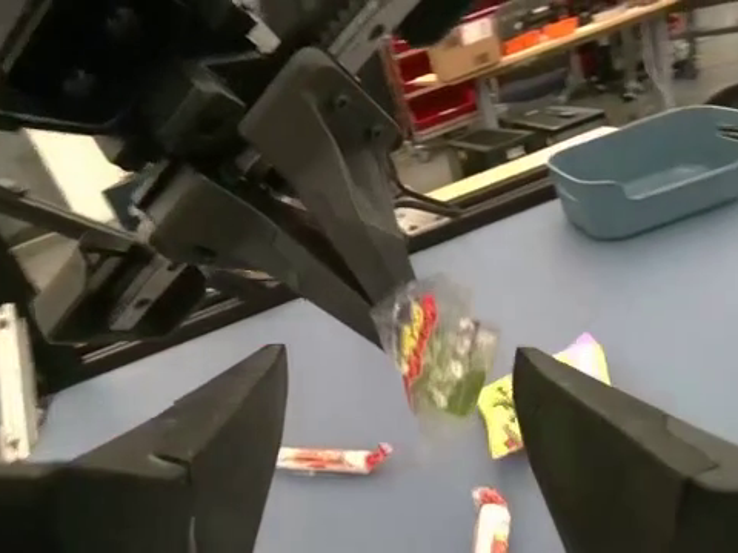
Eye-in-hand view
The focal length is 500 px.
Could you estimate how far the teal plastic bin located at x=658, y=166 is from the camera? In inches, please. It's 18.8 in away.
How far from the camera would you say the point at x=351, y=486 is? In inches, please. 10.7 in.
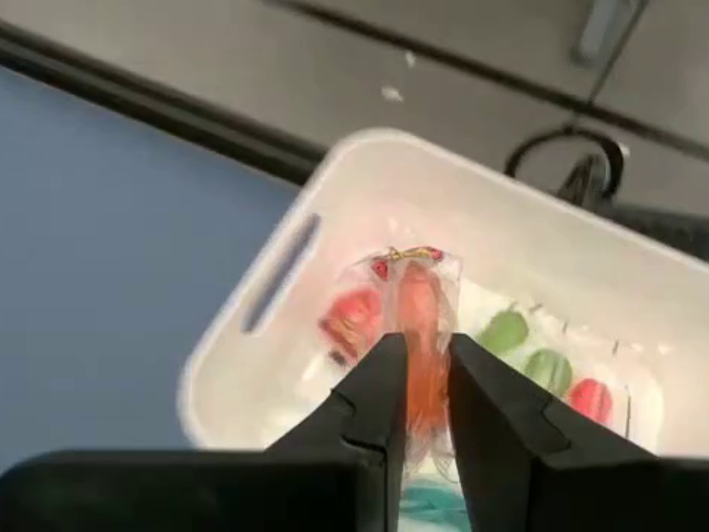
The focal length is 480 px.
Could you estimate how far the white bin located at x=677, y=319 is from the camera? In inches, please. It's 7.6 in away.
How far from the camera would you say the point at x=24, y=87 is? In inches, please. 12.2 in.
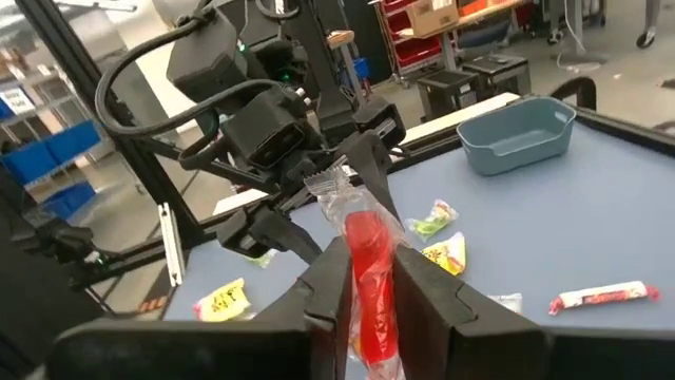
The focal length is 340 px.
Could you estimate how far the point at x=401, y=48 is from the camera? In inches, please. It's 149.6 in away.
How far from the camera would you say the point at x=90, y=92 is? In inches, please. 20.9 in.
